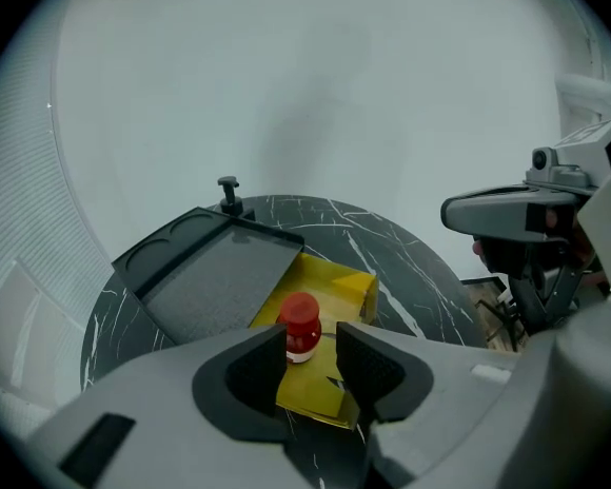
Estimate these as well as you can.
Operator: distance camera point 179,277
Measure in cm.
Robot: 18.6 centimeters
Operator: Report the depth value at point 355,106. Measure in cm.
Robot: 43.2 centimeters
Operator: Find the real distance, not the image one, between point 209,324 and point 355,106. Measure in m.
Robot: 0.687 meters
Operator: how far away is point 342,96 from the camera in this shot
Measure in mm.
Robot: 416 millimeters
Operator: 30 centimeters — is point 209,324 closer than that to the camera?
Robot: yes
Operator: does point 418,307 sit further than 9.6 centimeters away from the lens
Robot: yes
